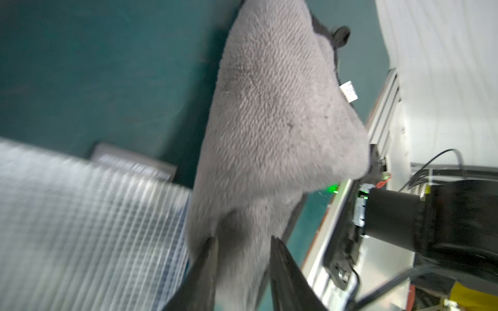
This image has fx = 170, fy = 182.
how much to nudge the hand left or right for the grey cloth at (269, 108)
0.011 m right
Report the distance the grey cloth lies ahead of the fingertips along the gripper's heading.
0.025 m
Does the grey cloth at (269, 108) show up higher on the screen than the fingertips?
yes
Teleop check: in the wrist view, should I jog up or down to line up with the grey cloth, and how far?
0.067 m up
